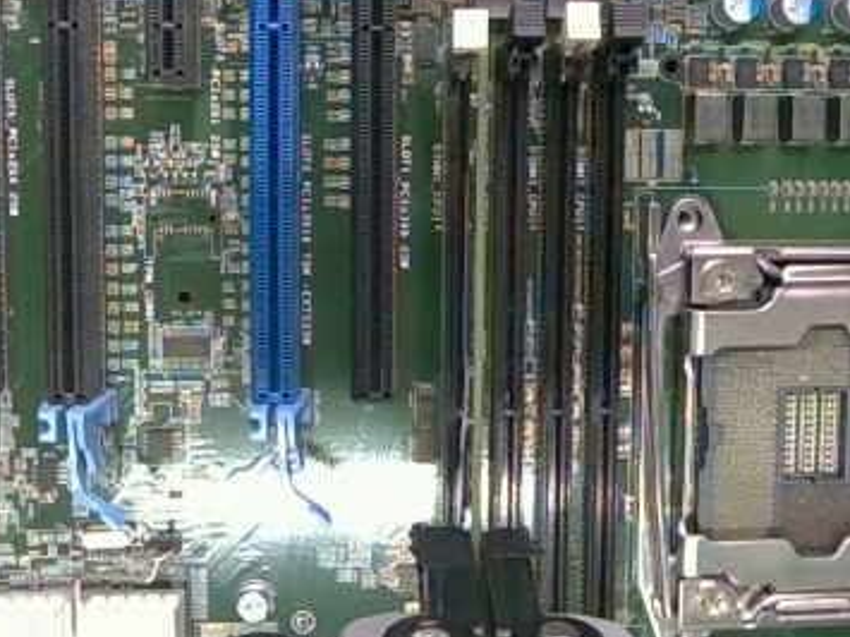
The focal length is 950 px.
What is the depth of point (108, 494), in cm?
20.0
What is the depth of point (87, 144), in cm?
19.5
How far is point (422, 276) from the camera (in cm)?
20.1
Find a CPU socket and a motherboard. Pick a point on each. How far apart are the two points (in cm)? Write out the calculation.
CPU socket: pixel (810, 422), depth ≈ 20.5 cm
Motherboard: pixel (353, 154), depth ≈ 19.8 cm
Gap in the image plane ≈ 11.5 cm
Depth gap = 20.5 - 19.8 = 0.7 cm
Straight-line distance = sqrt(gap in the image plane^2 + depth gap^2) = sqrt(11.5^2 + 0.7^2) = 11.5 cm
